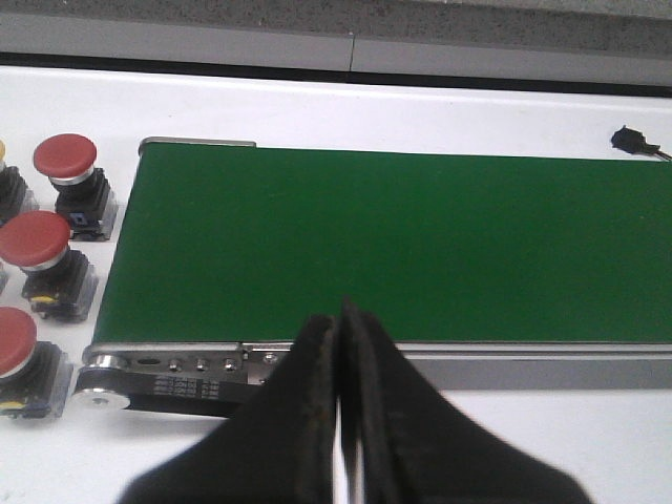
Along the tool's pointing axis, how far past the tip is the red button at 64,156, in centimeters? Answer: 24.1
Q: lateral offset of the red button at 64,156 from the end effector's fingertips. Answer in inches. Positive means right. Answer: -6.8
